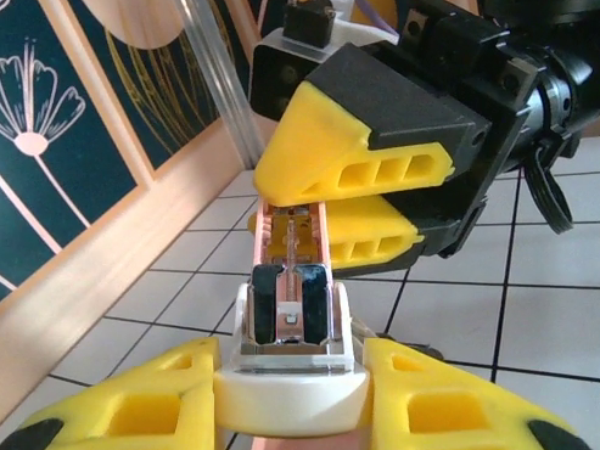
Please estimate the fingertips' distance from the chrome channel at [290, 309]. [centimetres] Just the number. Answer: 1.3
